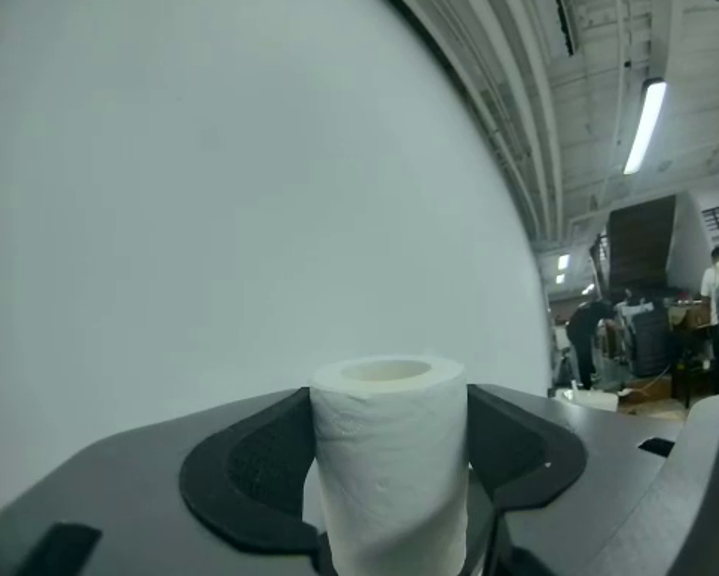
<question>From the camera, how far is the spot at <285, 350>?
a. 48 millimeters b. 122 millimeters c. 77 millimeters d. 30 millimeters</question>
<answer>b. 122 millimeters</answer>
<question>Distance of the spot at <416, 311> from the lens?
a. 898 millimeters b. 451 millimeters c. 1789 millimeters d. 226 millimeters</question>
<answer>d. 226 millimeters</answer>
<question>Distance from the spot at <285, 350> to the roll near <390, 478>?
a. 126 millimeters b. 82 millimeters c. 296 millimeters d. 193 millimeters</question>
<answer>b. 82 millimeters</answer>
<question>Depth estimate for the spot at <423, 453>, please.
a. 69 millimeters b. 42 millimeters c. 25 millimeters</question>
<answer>a. 69 millimeters</answer>
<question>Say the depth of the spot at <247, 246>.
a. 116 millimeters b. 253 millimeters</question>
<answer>a. 116 millimeters</answer>
